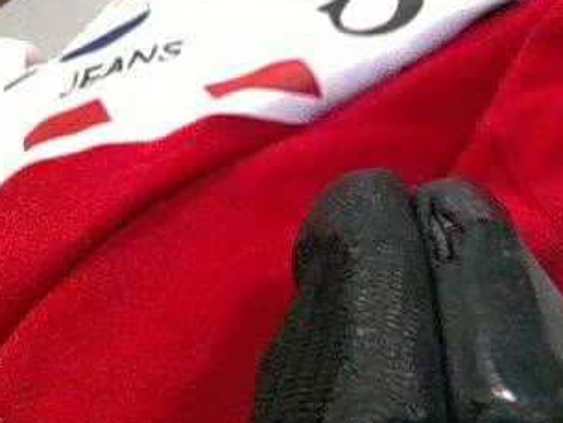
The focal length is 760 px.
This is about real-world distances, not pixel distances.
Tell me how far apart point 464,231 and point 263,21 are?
0.105 m

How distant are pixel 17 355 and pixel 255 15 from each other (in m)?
0.089

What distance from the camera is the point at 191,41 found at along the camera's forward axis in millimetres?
169

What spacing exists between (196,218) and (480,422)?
0.090m

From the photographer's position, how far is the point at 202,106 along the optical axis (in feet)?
0.485

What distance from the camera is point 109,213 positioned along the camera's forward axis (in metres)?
0.137

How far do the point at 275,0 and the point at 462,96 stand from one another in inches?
2.04

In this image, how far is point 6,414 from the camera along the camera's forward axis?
12.2 cm

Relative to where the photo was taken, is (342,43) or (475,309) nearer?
(475,309)

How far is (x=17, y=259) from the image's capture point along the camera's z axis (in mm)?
135

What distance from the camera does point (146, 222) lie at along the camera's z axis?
0.140 m

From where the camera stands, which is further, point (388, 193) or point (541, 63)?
point (541, 63)

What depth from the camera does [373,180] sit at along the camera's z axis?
86 millimetres

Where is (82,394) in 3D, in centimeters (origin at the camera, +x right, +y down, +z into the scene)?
(-3.1, 2.8, 12.3)

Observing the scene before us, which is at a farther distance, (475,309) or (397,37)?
(397,37)

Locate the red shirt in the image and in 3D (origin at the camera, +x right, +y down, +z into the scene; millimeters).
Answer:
(176, 320), at (-17, 18, 130)

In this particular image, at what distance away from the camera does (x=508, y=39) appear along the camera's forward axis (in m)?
0.152

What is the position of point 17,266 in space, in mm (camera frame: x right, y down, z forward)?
(-45, 9, 134)
